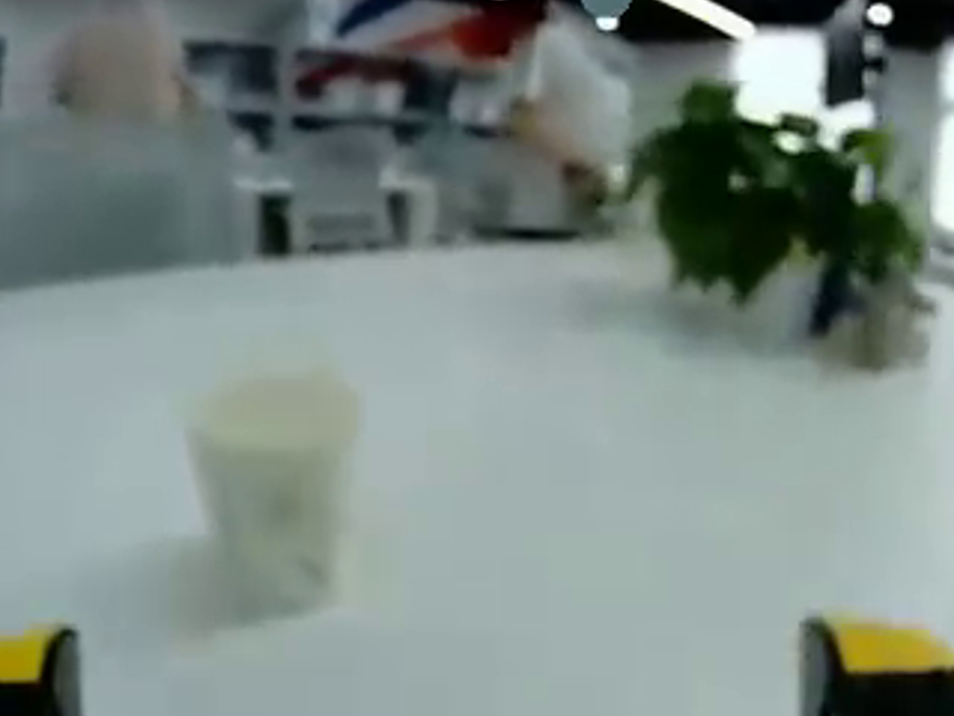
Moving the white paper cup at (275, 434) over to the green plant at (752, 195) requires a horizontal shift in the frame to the right.
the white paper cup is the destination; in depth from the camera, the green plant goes closer
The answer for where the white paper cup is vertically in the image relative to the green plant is down.
